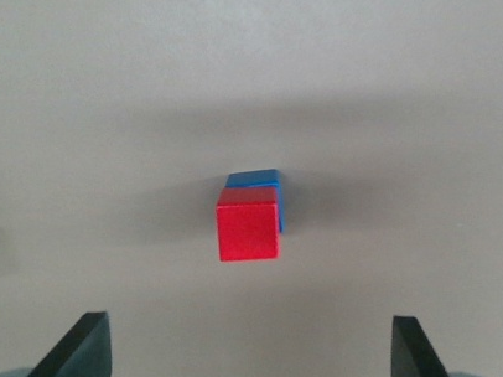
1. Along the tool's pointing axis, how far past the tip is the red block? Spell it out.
Twenty-two centimetres
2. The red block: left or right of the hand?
Left
